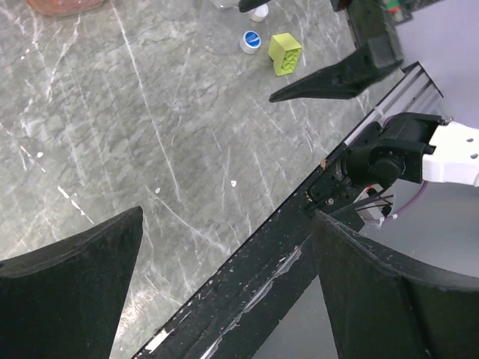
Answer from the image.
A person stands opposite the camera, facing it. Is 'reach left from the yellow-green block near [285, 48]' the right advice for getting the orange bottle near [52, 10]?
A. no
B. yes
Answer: A
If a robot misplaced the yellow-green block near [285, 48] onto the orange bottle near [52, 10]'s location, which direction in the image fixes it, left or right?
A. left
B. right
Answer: B
